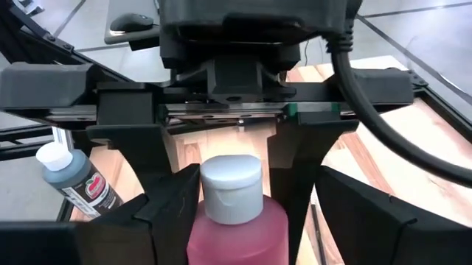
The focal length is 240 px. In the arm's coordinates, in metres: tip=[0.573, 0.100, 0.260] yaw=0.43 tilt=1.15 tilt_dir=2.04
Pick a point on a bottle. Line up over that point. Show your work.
Bottle: at (235, 228)
Going straight down, the gripper lands at: (259, 174)
Gap right in the picture ≈ -0.012 m
Gap up in the picture ≈ -0.021 m
Picture right, in the arm's axes = (cos(yaw), sin(yaw)) = (cos(0.43), sin(0.43)) = (0.909, 0.417)
Picture up, in the arm's axes = (-sin(yaw), cos(yaw)) = (-0.417, 0.909)
Move = gap right × picture right + gap up × picture up = -0.012 × (0.909, 0.417) + (-0.021) × (-0.417, 0.909) = (-0.002, -0.024) m
New position = tip + move = (0.573, 0.100) + (-0.002, -0.024) = (0.571, 0.076) m
Length of the move = √((-0.002)² + (-0.024)²) = 0.024 m
Lined up already (within 0.02 m)? 0.024 ≥ 0.02, so no
